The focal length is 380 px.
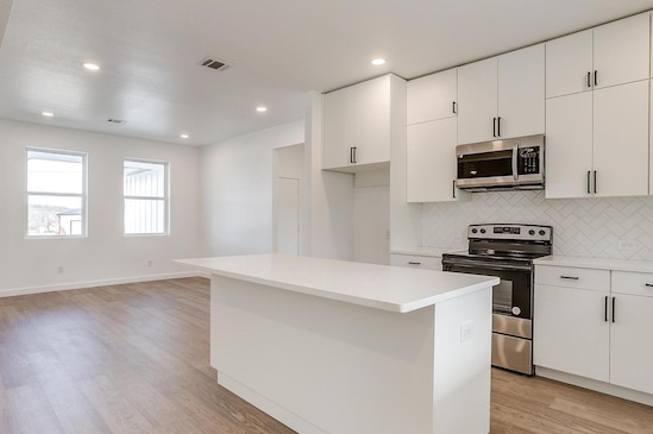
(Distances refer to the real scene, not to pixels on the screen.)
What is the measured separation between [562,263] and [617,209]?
71 centimetres

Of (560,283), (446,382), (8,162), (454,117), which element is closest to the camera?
(446,382)

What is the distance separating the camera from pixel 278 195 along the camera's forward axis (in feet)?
21.2

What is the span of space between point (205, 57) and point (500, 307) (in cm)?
341

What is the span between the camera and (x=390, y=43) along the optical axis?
3229 millimetres

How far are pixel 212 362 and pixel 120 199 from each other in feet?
17.3

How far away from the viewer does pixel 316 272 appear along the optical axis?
7.27ft

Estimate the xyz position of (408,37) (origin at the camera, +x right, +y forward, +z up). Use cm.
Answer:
(66, 313, 145)

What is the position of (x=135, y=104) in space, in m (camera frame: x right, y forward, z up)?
(-2.48, 4.98, 1.46)

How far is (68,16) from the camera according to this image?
2.79 m

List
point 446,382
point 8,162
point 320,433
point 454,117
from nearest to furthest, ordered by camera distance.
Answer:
point 446,382 → point 320,433 → point 454,117 → point 8,162

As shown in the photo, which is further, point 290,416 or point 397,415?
point 290,416

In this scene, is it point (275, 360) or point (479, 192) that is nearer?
point (275, 360)

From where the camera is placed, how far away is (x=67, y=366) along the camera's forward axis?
3186mm

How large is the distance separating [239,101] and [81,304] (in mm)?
3666

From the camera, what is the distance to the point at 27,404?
2.52m

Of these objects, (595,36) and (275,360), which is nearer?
(275,360)

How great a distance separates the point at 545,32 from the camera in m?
3.04

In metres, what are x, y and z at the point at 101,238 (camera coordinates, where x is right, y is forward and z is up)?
(-4.05, 6.85, -0.39)

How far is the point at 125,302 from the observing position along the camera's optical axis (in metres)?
5.55

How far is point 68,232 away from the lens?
6.59m

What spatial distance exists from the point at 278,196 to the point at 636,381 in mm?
5063

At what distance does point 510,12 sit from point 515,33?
364mm
